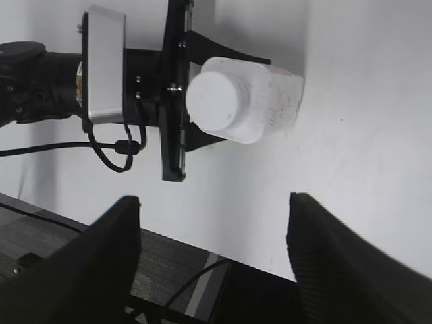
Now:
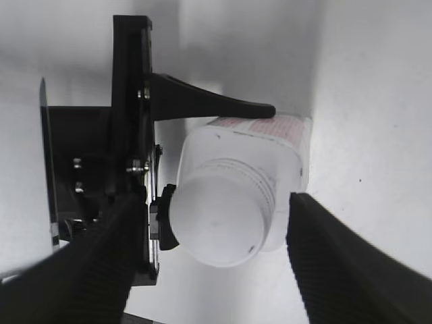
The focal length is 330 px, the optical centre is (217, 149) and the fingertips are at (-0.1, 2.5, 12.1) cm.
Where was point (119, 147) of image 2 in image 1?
[164, 73]
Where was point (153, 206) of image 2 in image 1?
[183, 126]
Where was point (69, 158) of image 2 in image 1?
[134, 76]
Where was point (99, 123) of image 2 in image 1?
[153, 60]
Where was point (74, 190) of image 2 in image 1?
[135, 97]
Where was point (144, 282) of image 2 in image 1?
[173, 178]
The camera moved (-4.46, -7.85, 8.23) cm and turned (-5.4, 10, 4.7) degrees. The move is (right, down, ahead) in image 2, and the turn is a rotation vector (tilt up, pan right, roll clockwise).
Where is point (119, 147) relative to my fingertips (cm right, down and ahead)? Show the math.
Same point in image 1: (164, 73)
Lens distortion: small
Corrected for the turn = (164, 73) rotated by (5.4, -10, -4.7) degrees = (92, 42)
Parallax in y = 42 − 147 = -105 px
Pixels from centre = 42 − 149 = -107 px
Depth = (focal length × move down − pixels from centre × move ahead) / parallax = (330 × (-7.85) − (-107) × 8.23) / (-105) = (-2590.5 − (-880.61)) / (-105) = -1709.89 / (-105) = 16.3 cm
Right of the camera = (x − centre x) × depth / focal length = (119 − 217) × 16.3 / 330 = -4.8 cm
Down from the camera = (y − centre y) × depth / focal length = (147 − 149) × 16.3 / 330 = -0.1 cm
From the fingertips = (right, down, depth) − fingertips = (-4.8, -0.1, 16.3) − (-0.1, 2.5, 12.1) = (-4.7, -2.6, 4.2) cm
Would the fingertips close on that exact spot? no
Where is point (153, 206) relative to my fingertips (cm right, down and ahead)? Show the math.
Same point in image 1: (183, 126)
Lens distortion: small
Corrected for the turn = (183, 126) rotated by (5.4, -10, -4.7) degrees = (119, 98)
Parallax in y = 98 − 206 = -108 px
Pixels from centre = 98 − 149 = -51 px
Depth = (focal length × move down − pixels from centre × move ahead) / parallax = (330 × (-7.85) − (-51) × 8.23) / (-108) = (-2590.5 − (-419.73)) / (-108) = -2170.77 / (-108) = 20.1 cm
Right of the camera = (x − centre x) × depth / focal length = (153 − 217) × 20.1 / 330 = -3.9 cm
Down from the camera = (y − centre y) × depth / focal length = (206 − 149) × 20.1 / 330 = 3.5 cm
From the fingertips = (right, down, depth) − fingertips = (-3.9, 3.5, 20.1) − (-0.1, 2.5, 12.1) = (-3.8, 1.0, 8.0) cm
Would the fingertips close on that exact spot? no
